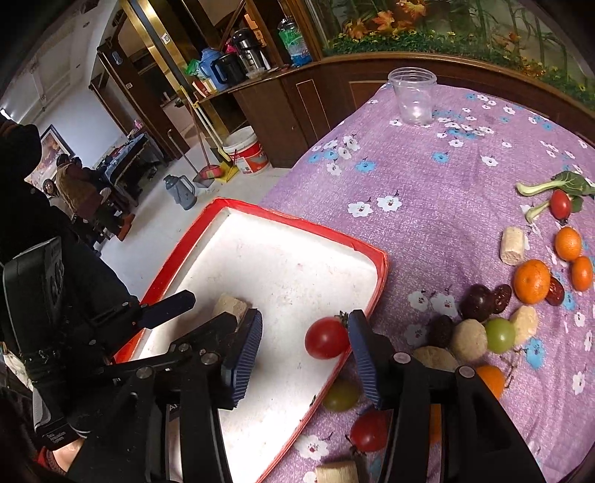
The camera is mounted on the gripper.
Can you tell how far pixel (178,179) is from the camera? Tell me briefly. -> 174.8 cm, roughly.
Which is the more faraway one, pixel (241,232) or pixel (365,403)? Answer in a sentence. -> It's pixel (241,232).
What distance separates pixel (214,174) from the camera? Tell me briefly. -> Estimated at 201.7 cm.
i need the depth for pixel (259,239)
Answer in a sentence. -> Its depth is about 24.1 cm.
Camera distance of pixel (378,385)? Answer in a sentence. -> It's 6.4 cm away.
